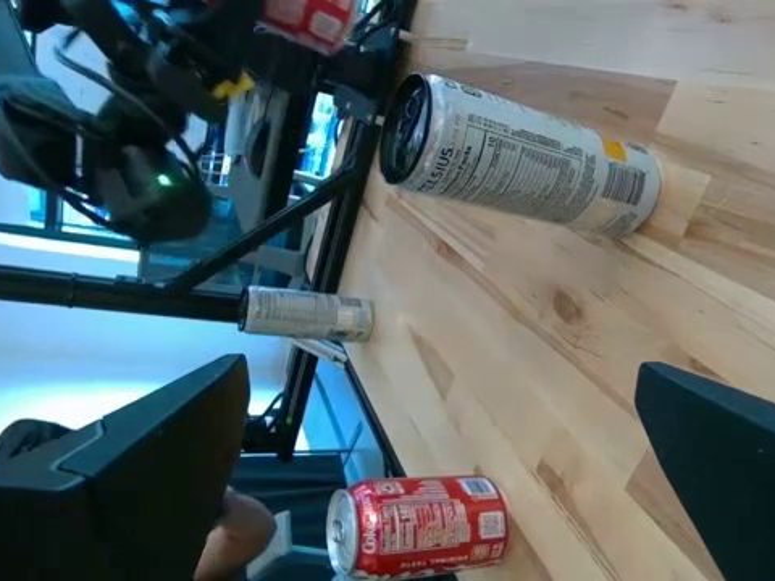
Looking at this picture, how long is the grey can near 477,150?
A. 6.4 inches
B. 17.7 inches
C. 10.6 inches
A.
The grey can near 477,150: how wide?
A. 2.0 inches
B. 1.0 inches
A.
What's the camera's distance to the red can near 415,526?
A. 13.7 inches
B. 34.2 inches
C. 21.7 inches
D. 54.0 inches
A.
